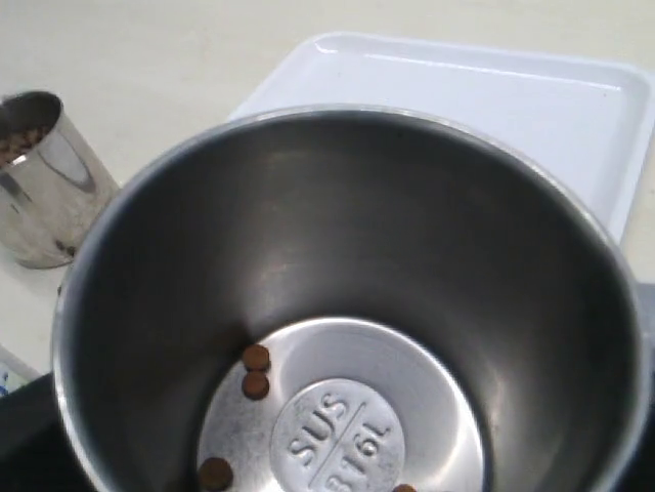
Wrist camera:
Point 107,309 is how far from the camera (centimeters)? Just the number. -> 8.1
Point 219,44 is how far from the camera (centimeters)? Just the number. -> 49.5
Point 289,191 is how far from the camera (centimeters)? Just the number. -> 11.1
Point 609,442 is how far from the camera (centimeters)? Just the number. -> 6.9
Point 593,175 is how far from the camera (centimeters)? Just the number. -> 29.5
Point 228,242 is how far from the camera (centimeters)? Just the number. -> 10.9
